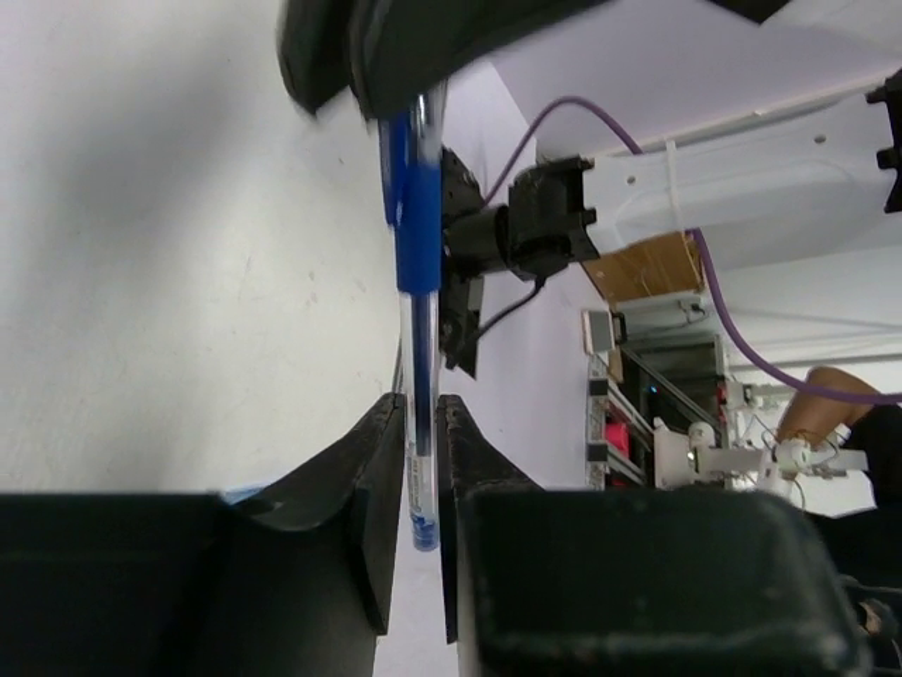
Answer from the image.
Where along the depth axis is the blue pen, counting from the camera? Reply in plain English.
From the lens, the blue pen is about 95 mm away.

